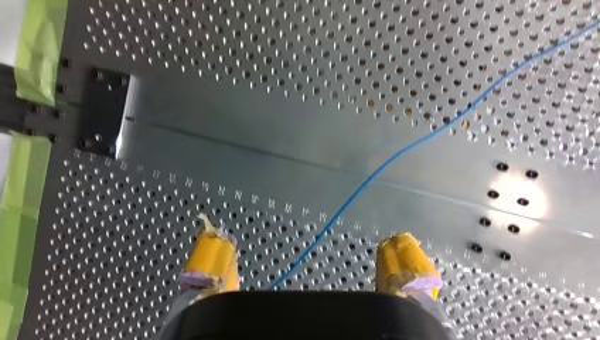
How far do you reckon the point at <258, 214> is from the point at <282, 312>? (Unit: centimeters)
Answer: 39.6
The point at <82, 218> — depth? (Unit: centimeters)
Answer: 51.1
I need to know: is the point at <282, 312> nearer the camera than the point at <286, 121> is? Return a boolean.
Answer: True
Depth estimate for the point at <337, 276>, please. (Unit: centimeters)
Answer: 47.9
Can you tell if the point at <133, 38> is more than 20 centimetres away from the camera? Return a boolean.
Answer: True
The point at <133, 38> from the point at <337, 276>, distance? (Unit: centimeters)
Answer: 35.2
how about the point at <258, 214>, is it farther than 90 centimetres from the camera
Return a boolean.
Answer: False
